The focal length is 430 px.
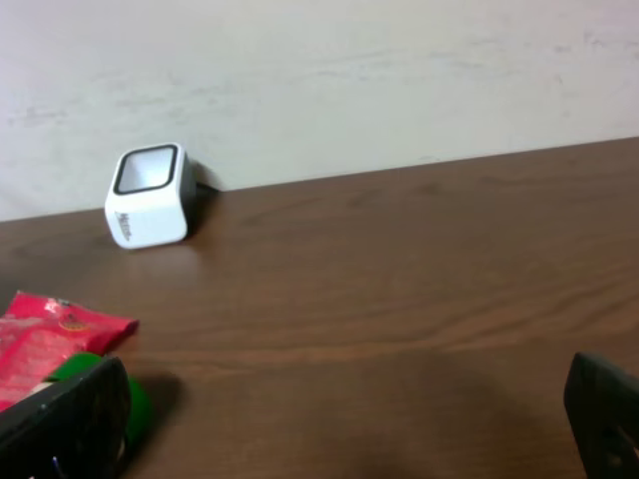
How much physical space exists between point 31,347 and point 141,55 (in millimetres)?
368

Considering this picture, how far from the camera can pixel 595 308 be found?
0.316 metres

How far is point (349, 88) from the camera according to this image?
54.8 centimetres

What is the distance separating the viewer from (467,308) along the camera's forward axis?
0.341m

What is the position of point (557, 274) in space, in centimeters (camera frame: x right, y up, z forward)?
(20.2, -3.0, 35.4)

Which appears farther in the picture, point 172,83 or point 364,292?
point 172,83

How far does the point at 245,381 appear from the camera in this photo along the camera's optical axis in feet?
1.044

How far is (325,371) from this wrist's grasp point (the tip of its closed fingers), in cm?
22.6

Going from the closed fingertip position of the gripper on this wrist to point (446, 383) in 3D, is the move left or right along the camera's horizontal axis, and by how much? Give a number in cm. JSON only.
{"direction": "right", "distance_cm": 8.0}

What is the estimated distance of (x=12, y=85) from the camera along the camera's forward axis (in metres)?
0.566

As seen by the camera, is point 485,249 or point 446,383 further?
point 485,249

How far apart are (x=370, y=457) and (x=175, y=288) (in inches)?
10.60

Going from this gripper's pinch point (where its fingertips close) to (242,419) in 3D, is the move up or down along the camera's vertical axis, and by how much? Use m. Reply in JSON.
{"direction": "down", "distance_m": 0.086}

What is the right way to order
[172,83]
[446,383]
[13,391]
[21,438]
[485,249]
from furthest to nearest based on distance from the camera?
1. [172,83]
2. [485,249]
3. [13,391]
4. [446,383]
5. [21,438]

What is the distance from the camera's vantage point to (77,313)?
0.386 meters

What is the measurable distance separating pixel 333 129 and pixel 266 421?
0.399 metres

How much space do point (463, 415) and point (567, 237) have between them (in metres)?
0.228

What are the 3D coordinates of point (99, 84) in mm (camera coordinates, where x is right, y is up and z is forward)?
(-279, 197, 560)

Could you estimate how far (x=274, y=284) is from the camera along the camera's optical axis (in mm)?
417

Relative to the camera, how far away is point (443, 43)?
20.27 inches

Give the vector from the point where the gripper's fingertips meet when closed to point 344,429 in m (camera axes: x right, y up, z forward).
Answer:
(0.011, -0.084, 0.175)

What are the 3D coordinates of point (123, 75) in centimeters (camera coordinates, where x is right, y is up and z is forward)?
(-24.5, 20.7, 55.2)

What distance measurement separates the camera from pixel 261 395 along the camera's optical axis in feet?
1.000

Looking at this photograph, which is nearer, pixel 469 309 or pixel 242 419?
pixel 242 419

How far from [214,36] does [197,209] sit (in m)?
0.219

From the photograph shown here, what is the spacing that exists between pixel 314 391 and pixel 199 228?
0.310 metres

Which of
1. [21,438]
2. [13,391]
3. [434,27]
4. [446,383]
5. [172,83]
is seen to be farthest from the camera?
[172,83]
